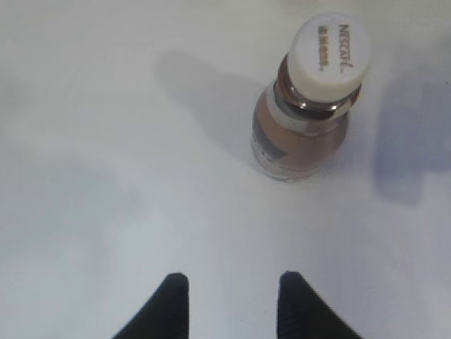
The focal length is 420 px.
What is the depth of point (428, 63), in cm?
33.1
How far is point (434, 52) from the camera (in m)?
0.332
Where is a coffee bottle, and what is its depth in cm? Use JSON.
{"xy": [310, 99], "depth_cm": 18.0}
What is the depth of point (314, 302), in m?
0.099
